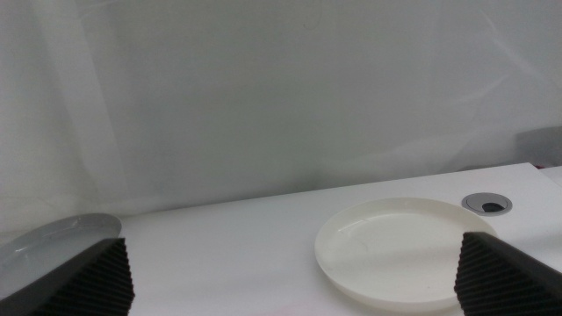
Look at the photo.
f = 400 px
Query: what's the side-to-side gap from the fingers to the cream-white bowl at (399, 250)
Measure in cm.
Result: Roughly 12.0 centimeters right for the cream-white bowl at (399, 250).
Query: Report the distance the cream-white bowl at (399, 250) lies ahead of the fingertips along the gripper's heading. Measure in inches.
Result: Looks like 10.6 inches.
